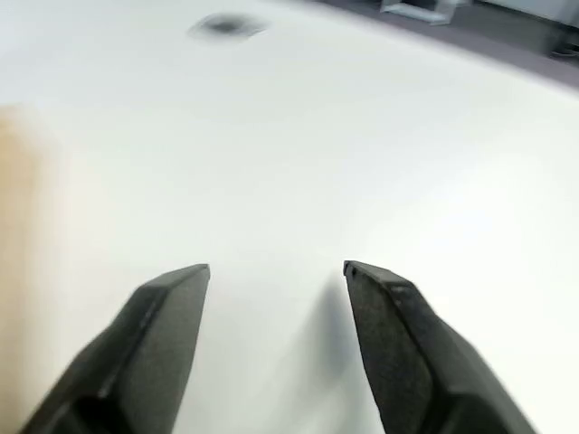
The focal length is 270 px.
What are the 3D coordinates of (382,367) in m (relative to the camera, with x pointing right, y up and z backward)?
(0.025, -0.034, -0.071)

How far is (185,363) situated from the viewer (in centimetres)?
7.9

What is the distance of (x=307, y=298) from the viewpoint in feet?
0.37

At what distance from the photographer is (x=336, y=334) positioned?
4.17 inches

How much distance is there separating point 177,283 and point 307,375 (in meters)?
0.06

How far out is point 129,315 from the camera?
6.4cm

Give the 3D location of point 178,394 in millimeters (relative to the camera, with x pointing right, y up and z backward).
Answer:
(-29, -42, -74)

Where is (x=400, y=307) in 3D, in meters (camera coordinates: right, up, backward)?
(0.027, -0.017, -0.065)

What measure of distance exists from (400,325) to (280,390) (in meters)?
0.05

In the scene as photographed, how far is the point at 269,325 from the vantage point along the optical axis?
0.10 metres

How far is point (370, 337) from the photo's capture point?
7.9 centimetres

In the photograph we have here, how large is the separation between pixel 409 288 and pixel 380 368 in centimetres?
2.2

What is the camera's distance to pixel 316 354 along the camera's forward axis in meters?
0.10

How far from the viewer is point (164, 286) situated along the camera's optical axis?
0.239 ft

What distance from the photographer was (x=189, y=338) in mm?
82
